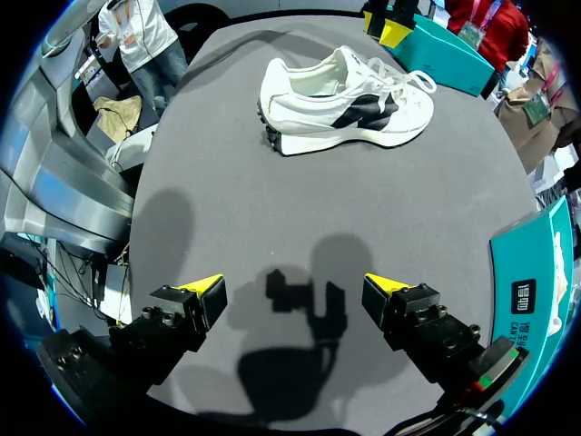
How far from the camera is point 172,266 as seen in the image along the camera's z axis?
22.1cm

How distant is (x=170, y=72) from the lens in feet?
2.48

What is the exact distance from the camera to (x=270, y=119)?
0.695 feet

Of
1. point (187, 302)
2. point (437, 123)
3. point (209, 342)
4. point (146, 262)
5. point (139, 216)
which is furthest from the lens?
point (437, 123)

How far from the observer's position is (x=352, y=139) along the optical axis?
0.27 m

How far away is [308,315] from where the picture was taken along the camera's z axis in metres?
0.19

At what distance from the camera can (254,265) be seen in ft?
0.71

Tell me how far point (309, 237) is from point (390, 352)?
0.612 feet

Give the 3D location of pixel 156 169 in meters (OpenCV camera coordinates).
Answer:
(-0.251, -0.073, 0.278)

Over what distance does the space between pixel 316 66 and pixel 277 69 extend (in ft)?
0.24

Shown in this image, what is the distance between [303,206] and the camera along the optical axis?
0.24 metres

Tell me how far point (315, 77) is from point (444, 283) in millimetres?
329

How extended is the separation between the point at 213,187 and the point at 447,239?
1.122ft

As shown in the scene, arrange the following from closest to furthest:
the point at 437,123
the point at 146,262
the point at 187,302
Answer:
the point at 187,302, the point at 146,262, the point at 437,123

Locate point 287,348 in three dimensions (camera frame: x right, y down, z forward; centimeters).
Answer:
(-0.9, 16.1, 18.1)

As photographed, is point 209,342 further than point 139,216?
No

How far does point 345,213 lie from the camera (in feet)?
0.76

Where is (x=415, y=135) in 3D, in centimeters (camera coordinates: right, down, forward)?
(19.2, -11.8, 24.8)

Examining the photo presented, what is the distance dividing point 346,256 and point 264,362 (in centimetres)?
16.6

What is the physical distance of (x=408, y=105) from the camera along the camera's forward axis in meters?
0.21

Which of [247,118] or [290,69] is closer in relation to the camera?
[290,69]

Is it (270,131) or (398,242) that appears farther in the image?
(270,131)

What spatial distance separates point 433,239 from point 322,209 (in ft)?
0.53
